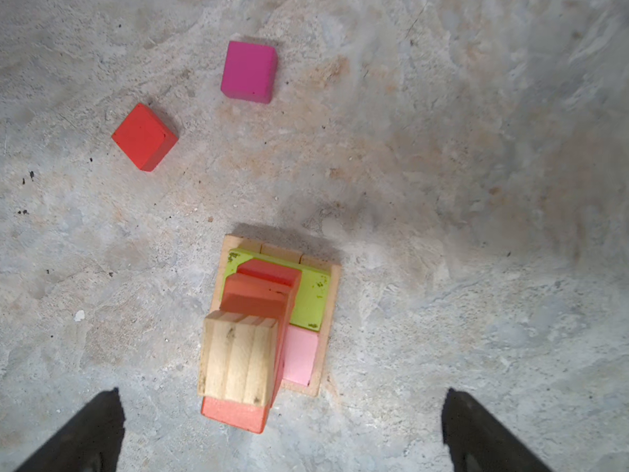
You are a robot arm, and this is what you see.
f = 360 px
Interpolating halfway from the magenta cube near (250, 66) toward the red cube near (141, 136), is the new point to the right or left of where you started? left
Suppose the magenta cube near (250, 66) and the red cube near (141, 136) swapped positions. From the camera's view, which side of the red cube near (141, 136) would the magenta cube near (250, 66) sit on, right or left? left
